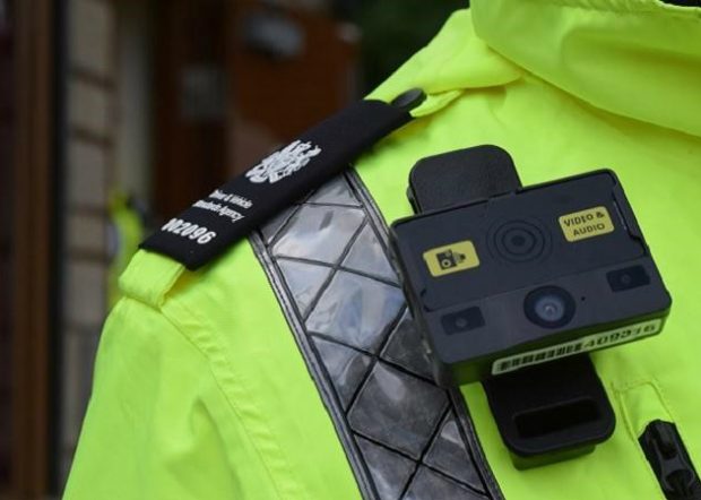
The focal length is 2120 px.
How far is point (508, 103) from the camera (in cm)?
86.4
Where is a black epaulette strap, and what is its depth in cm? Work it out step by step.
Pixel: (278, 181)
Edge pixels: (163, 253), (418, 91)
Size in pixels = √((418 - 163)² + (253 - 91)²) = 302 px
Actual size ≈ 12.0 cm
Distance from the camera = focal length · actual size / size in pixels = 2120 · 12.0 / 302 = 84.2 cm
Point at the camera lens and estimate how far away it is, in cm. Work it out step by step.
Pixel: (550, 307)
Edge pixels: (525, 304), (574, 308)
Size in pixels = √((574 - 525)² + (308 - 304)²) = 49 px
Actual size ≈ 1.8 cm
Distance from the camera = focal length · actual size / size in pixels = 2120 · 1.8 / 49 = 77.9 cm
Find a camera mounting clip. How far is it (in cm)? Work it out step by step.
Pixel: (534, 390)
Edge pixels: (448, 153), (568, 458)
Size in pixels = √((568 - 448)² + (458 - 153)²) = 328 px
Actual size ≈ 12.0 cm
Distance from the camera = focal length · actual size / size in pixels = 2120 · 12.0 / 328 = 77.6 cm
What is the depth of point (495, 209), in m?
0.787
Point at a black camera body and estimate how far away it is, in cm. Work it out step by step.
Pixel: (528, 277)
Edge pixels: (406, 293), (652, 261)
Size in pixels = √((652 - 406)² + (293 - 261)²) = 248 px
Actual size ≈ 9.0 cm
Distance from the camera = focal length · actual size / size in pixels = 2120 · 9.0 / 248 = 76.9 cm
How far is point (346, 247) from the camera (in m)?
0.806
